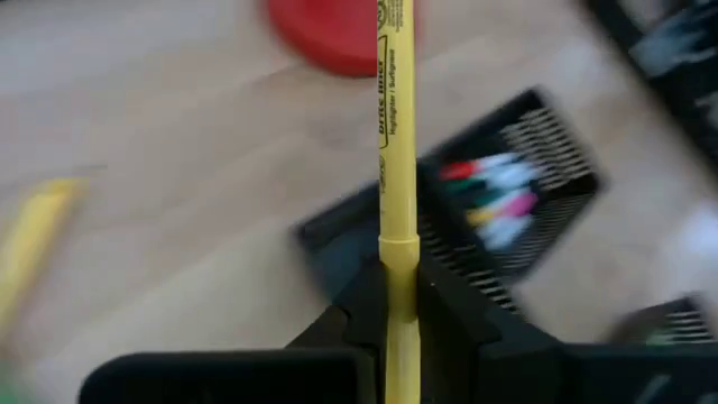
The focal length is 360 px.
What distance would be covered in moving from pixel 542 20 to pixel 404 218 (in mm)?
485

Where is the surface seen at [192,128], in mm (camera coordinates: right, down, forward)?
(-116, -53, 246)

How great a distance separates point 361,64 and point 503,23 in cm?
22.6

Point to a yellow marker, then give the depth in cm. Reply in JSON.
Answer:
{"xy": [397, 168], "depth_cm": 9.3}

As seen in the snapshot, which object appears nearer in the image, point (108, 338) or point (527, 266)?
point (108, 338)

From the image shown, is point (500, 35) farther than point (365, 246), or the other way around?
point (500, 35)

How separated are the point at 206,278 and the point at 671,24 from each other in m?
0.673

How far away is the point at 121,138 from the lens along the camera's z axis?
227 mm

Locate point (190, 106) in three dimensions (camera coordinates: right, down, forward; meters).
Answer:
(-0.119, -0.069, 0.250)

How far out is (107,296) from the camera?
0.200 meters

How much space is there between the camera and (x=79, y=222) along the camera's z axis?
20.5cm

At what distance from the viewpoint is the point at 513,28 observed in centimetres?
42.7

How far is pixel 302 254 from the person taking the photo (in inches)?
9.83

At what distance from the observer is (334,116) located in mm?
294

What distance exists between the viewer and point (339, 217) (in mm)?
211

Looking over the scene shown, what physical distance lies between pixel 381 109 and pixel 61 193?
0.687 ft

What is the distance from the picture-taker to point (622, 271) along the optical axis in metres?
0.370

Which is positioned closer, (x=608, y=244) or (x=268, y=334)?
(x=268, y=334)
